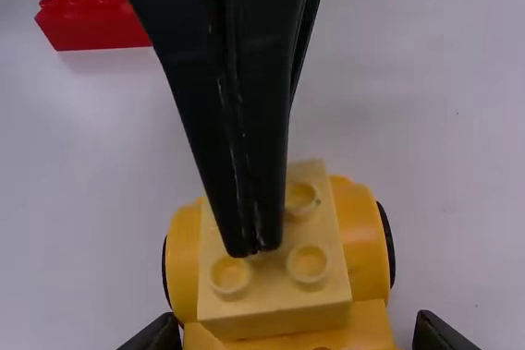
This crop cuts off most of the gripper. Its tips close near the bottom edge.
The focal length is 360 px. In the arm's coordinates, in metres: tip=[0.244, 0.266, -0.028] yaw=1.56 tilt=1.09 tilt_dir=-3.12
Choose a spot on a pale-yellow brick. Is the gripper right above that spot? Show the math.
Pale-yellow brick: at (300, 237)
Where the gripper would land: (299, 333)
Gap right in the picture: about 0.002 m
Gap up in the picture: about 0.012 m
Picture right, in the arm's axes = (cos(yaw), sin(yaw)) = (cos(1.56), sin(1.56)) = (0.011, 1.000)
Picture up, in the arm's axes = (-sin(yaw), cos(yaw)) = (-1.000, 0.011)
Move = gap right * picture right + gap up * picture up = 0.002 * (0.011, 1.000) + 0.012 * (-1.000, 0.011) = (-0.012, 0.002) m
New position = tip + move = (0.244, 0.266) + (-0.012, 0.002) = (0.232, 0.268) m
Length of the move = sqrt((-0.012)^2 + 0.002^2) = 0.012 m
Lined up (within 0.02 m)? 0.012 < 0.02, so yes
